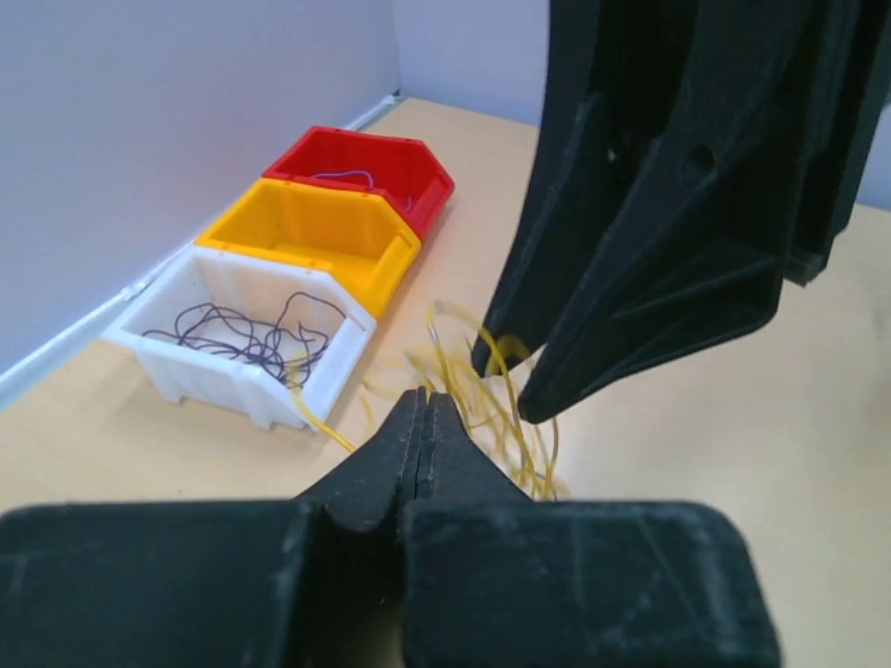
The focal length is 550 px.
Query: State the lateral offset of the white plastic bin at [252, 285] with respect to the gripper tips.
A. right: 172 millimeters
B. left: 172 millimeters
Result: B
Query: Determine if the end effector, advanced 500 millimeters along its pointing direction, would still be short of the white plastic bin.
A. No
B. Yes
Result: A
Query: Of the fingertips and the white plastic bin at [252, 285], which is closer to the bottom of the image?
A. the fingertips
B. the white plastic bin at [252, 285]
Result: A
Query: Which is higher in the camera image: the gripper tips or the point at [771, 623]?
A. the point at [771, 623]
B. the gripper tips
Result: B
